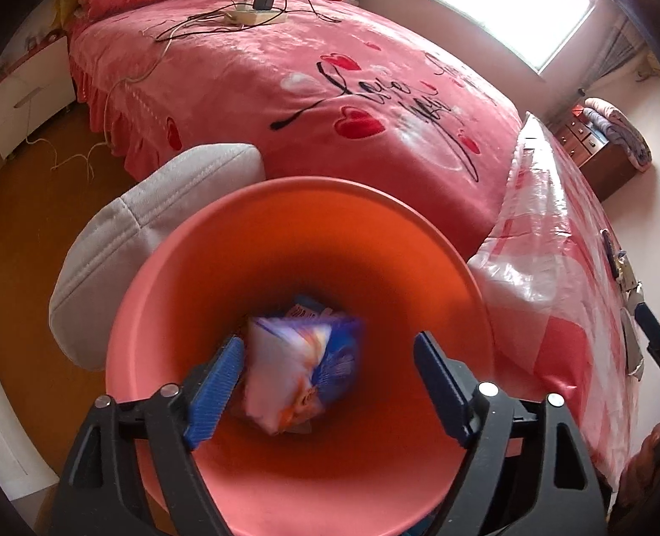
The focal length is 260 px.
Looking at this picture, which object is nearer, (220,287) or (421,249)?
(220,287)

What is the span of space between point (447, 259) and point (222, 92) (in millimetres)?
321

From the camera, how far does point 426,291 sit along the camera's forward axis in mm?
193

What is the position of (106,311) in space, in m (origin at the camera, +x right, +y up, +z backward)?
(-0.162, -0.032, -0.135)

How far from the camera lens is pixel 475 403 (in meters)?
0.065

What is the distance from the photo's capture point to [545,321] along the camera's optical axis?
0.112 m

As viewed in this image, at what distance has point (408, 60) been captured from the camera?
20.49 inches

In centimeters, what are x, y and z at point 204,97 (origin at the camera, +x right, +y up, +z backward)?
(-16.6, 22.7, -26.2)

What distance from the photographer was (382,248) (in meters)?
0.192

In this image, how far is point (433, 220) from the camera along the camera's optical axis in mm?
239

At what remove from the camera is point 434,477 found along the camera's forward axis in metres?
0.112

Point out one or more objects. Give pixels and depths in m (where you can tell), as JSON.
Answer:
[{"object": "pink bed", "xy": [332, 97], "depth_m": 0.260}, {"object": "table", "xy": [557, 267]}, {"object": "grey cushion", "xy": [154, 242]}, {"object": "orange bin", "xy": [290, 212], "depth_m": 0.156}]

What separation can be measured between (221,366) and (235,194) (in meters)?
0.083

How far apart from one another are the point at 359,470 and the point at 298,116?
1.065 ft

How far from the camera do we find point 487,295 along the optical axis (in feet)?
0.528

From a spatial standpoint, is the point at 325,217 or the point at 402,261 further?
the point at 402,261

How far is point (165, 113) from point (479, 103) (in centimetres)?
75.2

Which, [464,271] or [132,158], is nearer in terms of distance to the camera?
[464,271]
